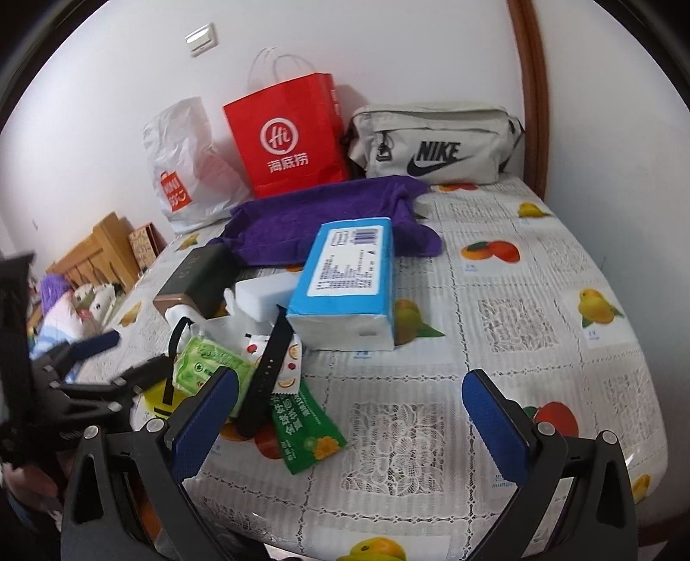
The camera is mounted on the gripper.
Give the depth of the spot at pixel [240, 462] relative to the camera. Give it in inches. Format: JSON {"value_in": 7.3}
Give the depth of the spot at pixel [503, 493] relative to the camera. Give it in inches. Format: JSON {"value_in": 5.1}
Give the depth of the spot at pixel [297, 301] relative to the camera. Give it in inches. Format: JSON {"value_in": 9.3}
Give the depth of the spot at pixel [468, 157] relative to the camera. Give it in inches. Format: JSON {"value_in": 17.5}
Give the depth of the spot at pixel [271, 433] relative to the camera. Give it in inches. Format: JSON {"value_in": 8.0}
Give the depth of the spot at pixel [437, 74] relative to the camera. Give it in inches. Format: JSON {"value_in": 17.5}
